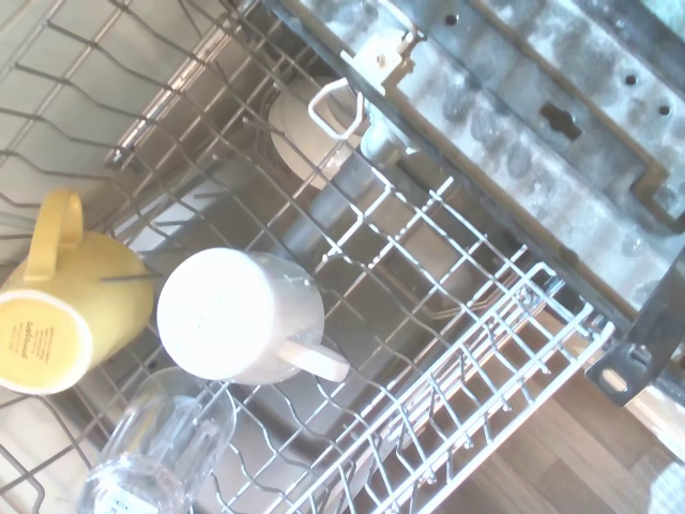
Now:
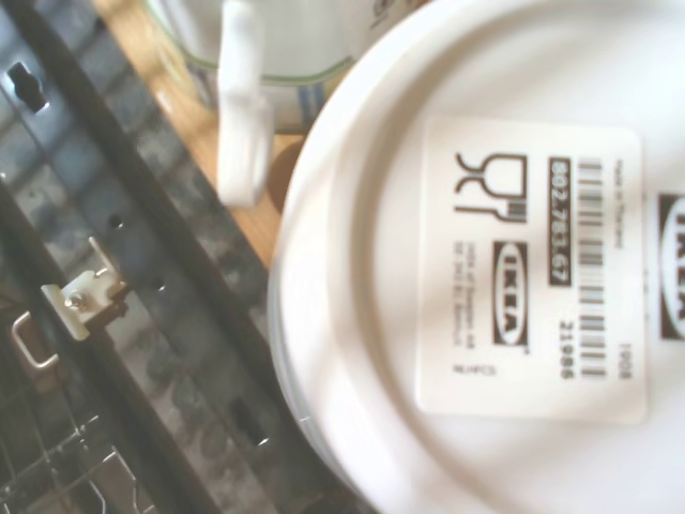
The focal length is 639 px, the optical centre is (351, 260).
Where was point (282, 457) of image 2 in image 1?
[597, 148]
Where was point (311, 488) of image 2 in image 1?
[632, 168]
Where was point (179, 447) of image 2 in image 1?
[487, 174]
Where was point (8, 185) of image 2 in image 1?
out of view
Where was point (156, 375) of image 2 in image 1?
[453, 116]
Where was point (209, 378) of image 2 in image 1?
[511, 95]
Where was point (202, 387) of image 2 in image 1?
[506, 106]
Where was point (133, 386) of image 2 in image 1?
[432, 131]
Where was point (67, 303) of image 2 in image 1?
[360, 67]
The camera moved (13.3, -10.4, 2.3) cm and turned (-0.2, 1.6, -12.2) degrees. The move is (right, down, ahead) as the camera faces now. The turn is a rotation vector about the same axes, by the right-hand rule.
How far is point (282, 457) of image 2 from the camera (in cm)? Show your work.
Same point in image 1: (597, 148)
Lens distortion: small
Without the rotation = (597, 148) rotated by (0.2, -1.6, 12.2) degrees = (595, 199)
Disparity in x = 595 - 282 = 313 px
Pixels from centre = 595 - 351 = 244 px
Depth = (focal length · move right - pixels from centre · move ahead) / disparity = (639 · 13.3 - 244 · 2.3) / 313 = (8498.7 - 561.2) / 313 = 7937.5 / 313 = 25.4 cm
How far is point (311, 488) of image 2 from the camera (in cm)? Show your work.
Same point in image 1: (632, 168)
Lens distortion: small
Without the rotation = (632, 168) rotated by (0.2, -1.6, 12.2) degrees = (624, 226)
Disparity in x = 624 - 311 = 313 px
Pixels from centre = 624 - 351 = 273 px
Depth = (focal length · move right - pixels from centre · move ahead) / disparity = (639 · 13.3 - 273 · 2.3) / 313 = (8498.7 - 627.9) / 313 = 7870.8 / 313 = 25.1 cm
